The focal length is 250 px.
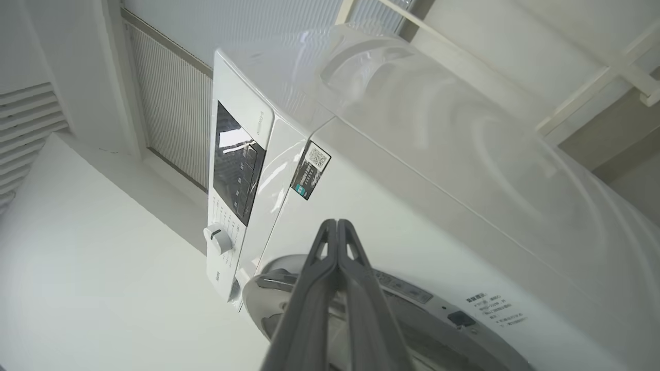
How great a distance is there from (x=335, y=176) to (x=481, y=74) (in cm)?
89.4

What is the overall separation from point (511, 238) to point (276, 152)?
0.236 metres

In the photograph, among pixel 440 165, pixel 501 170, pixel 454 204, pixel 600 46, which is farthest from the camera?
pixel 600 46

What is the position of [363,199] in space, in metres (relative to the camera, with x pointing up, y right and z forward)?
(-0.014, 0.030, 0.228)

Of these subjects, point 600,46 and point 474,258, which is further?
point 600,46

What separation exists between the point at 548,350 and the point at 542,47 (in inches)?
35.43

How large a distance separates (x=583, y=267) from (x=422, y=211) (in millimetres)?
189

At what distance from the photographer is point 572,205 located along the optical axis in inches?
12.66

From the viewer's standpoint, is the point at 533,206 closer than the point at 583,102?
Yes

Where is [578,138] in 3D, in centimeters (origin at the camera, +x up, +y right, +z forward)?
(15.5, 83.5, 82.9)

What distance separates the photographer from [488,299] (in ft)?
0.716

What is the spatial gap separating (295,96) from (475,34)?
0.865 meters

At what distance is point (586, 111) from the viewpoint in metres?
0.800

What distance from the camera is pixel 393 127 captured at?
280mm

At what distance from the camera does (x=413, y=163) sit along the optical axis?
251 millimetres

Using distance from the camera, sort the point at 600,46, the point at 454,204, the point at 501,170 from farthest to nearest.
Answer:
the point at 600,46 → the point at 501,170 → the point at 454,204

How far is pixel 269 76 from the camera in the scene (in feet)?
0.847

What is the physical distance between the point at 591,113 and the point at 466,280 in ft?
3.221

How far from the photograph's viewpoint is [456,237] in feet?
0.696

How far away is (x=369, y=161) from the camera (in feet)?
0.752

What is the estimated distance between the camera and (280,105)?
9.18 inches

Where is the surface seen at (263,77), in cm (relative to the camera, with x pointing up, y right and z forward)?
(10.6, -6.6, 25.1)

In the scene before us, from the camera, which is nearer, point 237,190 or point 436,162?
point 436,162
